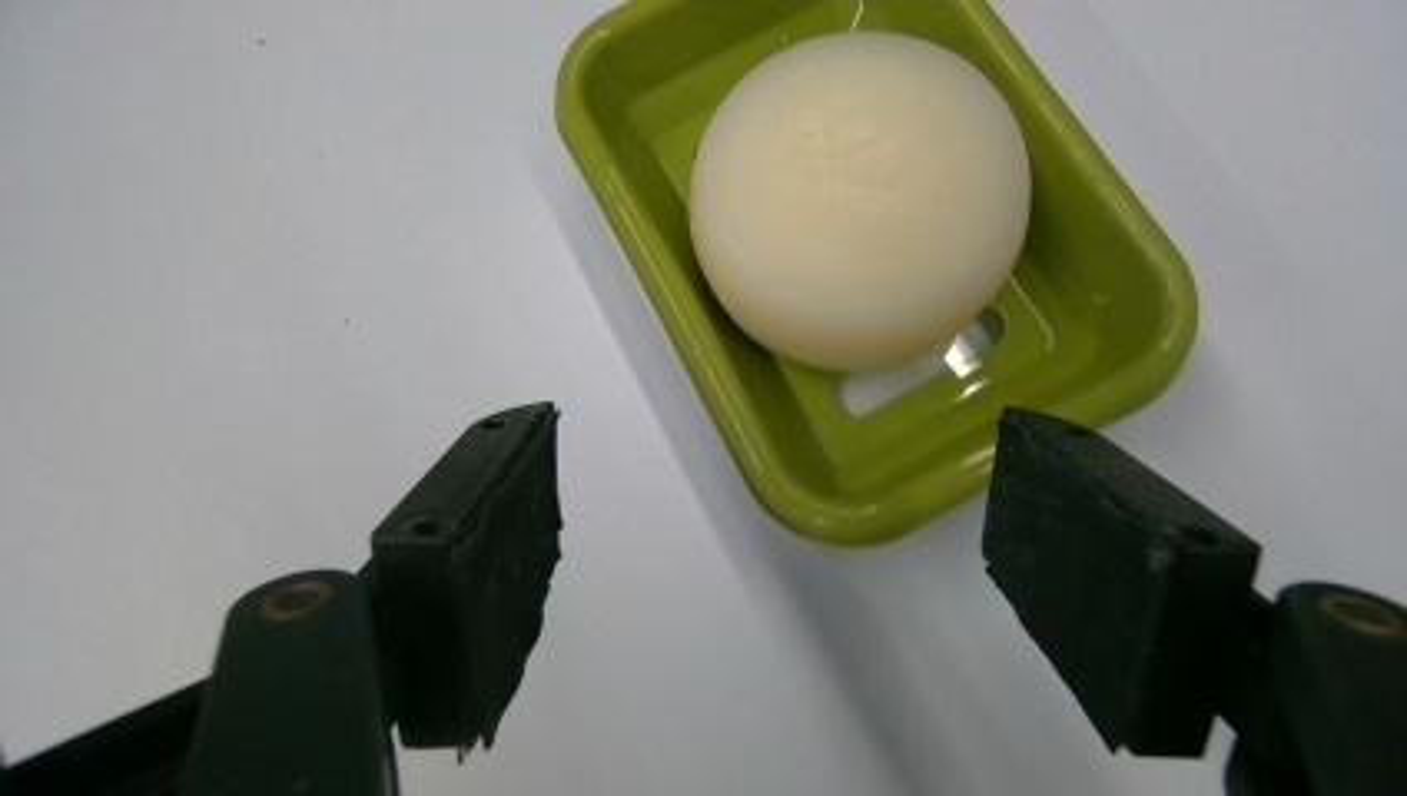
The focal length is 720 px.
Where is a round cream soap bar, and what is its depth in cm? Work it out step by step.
Pixel: (857, 197)
Endpoints: (735, 320), (982, 74)
Size in the image = √((982 - 735)² + (320 - 74)²) = 349 px
True size ≈ 6.7 cm
Distance from the camera = focal length · true size / size in the image = 720 · 6.7 / 349 = 13.8 cm
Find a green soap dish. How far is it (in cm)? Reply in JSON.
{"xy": [1106, 283], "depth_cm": 14.7}
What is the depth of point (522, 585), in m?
0.08
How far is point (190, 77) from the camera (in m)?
0.21
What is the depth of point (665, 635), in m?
0.16
